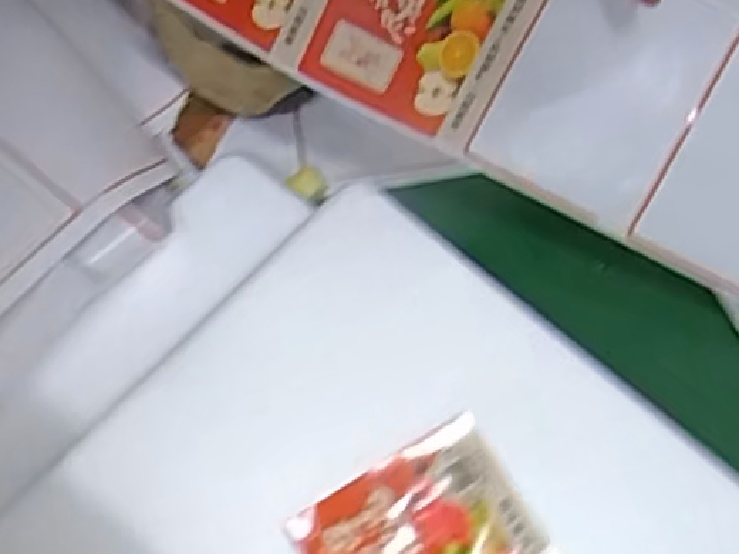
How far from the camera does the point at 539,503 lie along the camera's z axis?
0.411 metres

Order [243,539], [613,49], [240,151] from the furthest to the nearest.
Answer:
[240,151] → [613,49] → [243,539]

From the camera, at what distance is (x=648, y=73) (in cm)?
45.0

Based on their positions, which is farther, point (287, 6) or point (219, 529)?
point (287, 6)

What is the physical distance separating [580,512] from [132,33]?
0.387 metres

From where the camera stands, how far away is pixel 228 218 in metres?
0.497

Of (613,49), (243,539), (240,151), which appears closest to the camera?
(243,539)

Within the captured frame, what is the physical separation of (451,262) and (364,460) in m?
0.107

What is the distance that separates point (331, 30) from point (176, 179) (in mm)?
136

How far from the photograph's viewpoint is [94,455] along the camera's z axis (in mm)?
410

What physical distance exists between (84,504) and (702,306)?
33.3cm

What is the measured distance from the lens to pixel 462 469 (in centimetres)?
41.5

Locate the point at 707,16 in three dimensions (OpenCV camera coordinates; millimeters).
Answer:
(169, -131, 434)

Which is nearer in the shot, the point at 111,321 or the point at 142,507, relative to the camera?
the point at 142,507

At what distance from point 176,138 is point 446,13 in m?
0.187

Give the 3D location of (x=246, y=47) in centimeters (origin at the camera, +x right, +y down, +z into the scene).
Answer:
(-6.5, -12.2, 47.2)

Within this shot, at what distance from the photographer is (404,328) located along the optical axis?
43.5 centimetres

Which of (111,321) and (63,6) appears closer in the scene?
(111,321)

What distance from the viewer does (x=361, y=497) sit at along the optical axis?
409 millimetres

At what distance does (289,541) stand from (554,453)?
0.412 feet

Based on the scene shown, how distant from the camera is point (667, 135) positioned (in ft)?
1.495

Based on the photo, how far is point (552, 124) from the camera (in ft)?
1.525

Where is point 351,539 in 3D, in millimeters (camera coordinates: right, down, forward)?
(-7, 113, 403)
